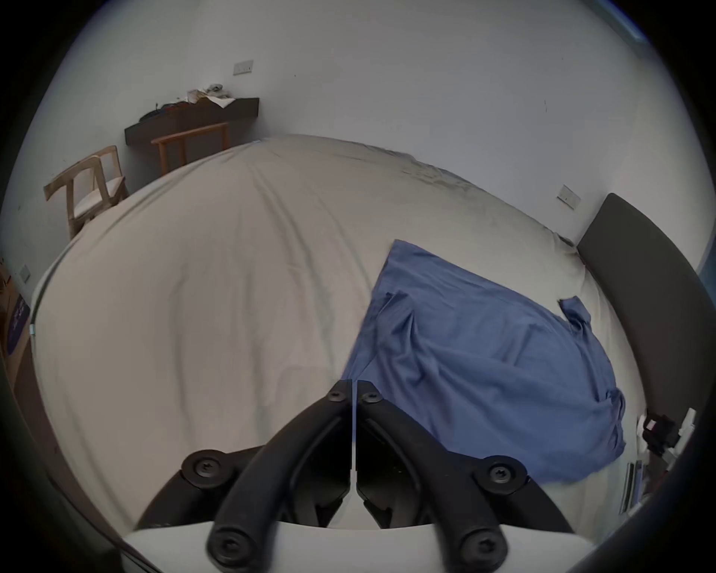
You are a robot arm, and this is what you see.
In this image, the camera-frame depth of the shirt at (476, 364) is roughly 0.231m.
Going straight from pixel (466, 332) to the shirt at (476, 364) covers 0.048m.
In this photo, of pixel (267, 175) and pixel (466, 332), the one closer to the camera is pixel (466, 332).
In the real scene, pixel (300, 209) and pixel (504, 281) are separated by 0.446m, point to point.
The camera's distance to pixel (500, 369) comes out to 0.231m.
